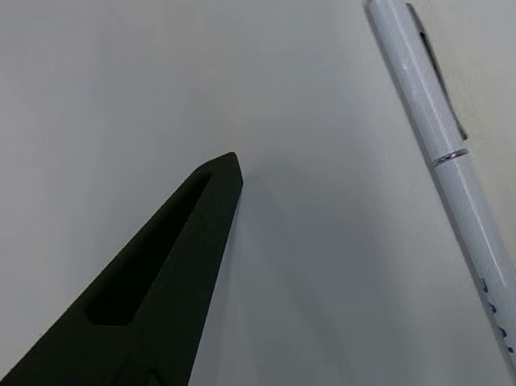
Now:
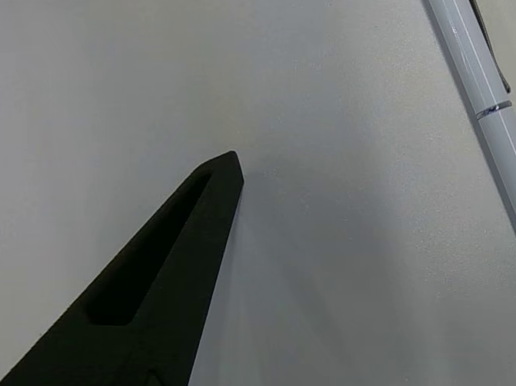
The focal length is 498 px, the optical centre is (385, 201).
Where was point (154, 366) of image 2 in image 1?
on the gripper
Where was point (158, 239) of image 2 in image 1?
on the gripper
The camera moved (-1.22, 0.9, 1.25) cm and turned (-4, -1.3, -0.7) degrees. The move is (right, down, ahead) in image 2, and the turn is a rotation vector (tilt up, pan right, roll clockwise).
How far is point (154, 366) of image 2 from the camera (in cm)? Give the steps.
Same point in image 1: it moves with the camera, so can't triangulate
Depth by eye ≈ 7.9 cm
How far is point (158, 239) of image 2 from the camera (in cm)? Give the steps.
Same point in image 1: it moves with the camera, so can't triangulate
Depth by eye ≈ 9.6 cm
